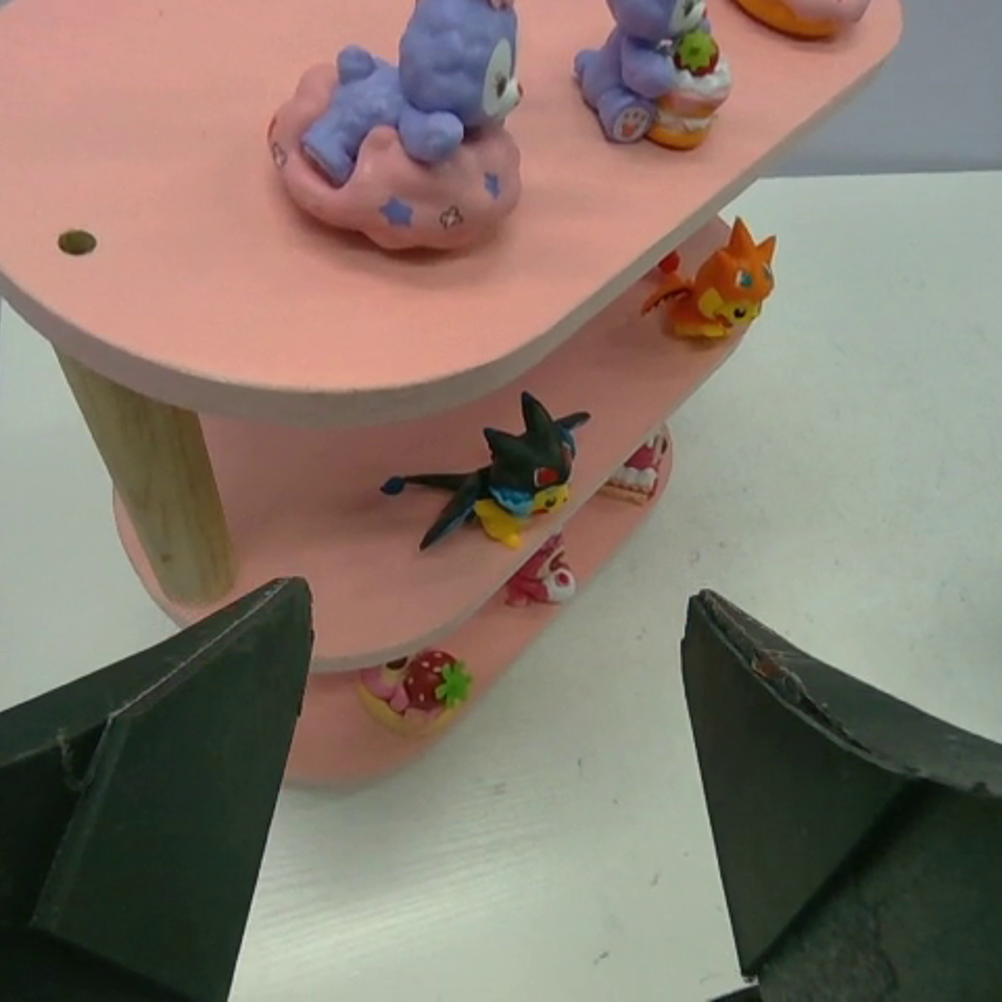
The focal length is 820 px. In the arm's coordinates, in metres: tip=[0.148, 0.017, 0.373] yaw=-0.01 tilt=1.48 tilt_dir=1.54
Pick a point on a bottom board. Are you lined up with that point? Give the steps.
Bottom board: at (343, 746)
Spot straight below the gripper: (410, 909)
Error right in the picture ≈ -0.046 m
Error up in the picture ≈ 0.079 m
Picture right, in the arm's axes = (cos(yaw), sin(yaw)) = (cos(-0.01), sin(-0.01)) = (1.000, -0.010)
Picture up, in the arm's axes = (-sin(yaw), cos(yaw)) = (0.010, 1.000)
Move = error right · picture right + error up · picture up = -0.046 · (1.000, -0.010) + 0.079 · (0.010, 1.000) = (-0.045, 0.079) m
Target = tip + move = (0.148, 0.017) + (-0.045, 0.079) = (0.103, 0.096) m
Distance to move = √((-0.045)² + 0.079²) = 0.091 m
Lined up (within 0.02 m)? 0.091 ≥ 0.02, so no
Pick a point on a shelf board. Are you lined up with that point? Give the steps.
Shelf board: at (111, 120)
Spot straight below the gripper: (410, 909)
Error right in the picture ≈ -0.103 m
Error up in the picture ≈ 0.130 m
Picture right, in the arm's axes = (cos(yaw), sin(yaw)) = (cos(-0.01), sin(-0.01)) = (1.000, -0.010)
Picture up, in the arm's axes = (-sin(yaw), cos(yaw)) = (0.010, 1.000)
Move = error right · picture right + error up · picture up = -0.103 · (1.000, -0.010) + 0.130 · (0.010, 1.000) = (-0.102, 0.131) m
Target = tip + move = (0.148, 0.017) + (-0.102, 0.131) = (0.046, 0.148) m
Distance to move = √((-0.102)² + 0.131²) = 0.166 m
Lined up (within 0.02 m)? 0.166 ≥ 0.02, so no
